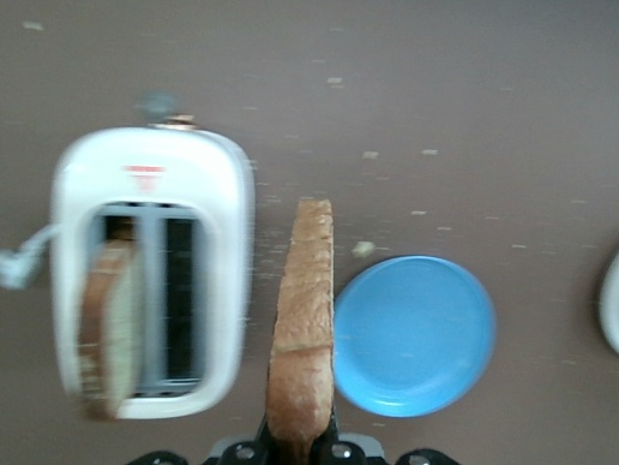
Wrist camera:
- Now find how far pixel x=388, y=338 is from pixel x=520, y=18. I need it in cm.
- 38.7cm.
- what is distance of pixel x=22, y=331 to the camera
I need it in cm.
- 49.6cm.
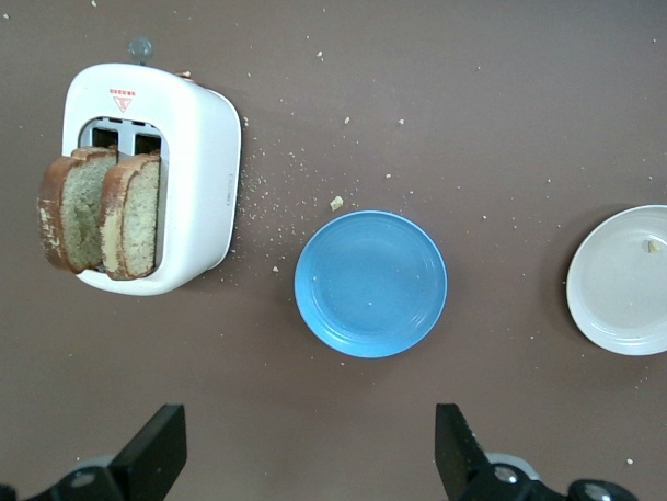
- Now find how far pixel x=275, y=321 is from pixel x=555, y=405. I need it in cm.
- 41.5cm.
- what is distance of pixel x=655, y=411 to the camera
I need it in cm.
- 58.5cm.
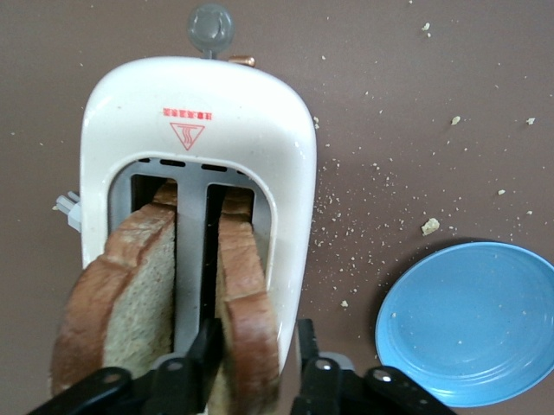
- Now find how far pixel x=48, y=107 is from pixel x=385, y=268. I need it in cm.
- 37.8cm.
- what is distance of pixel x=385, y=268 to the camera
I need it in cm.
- 35.7cm.
